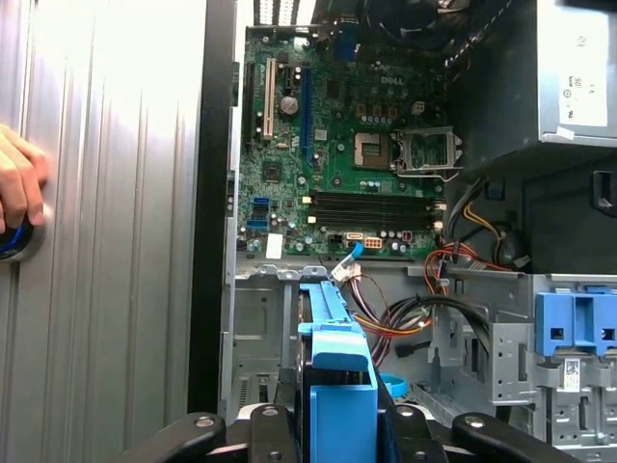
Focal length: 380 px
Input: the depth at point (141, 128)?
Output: About 414 mm
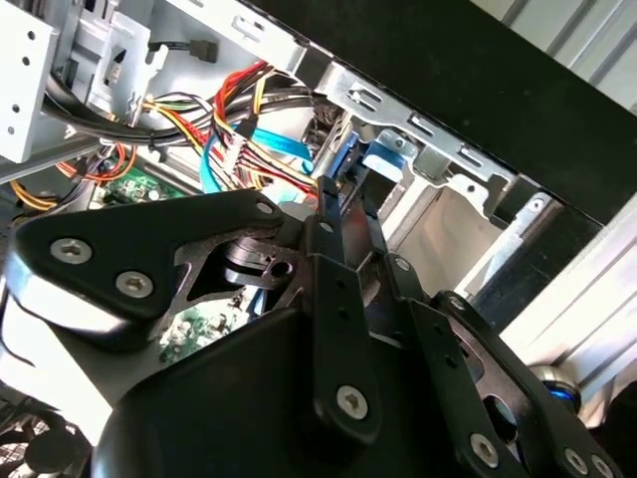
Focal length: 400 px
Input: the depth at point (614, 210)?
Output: About 145 mm
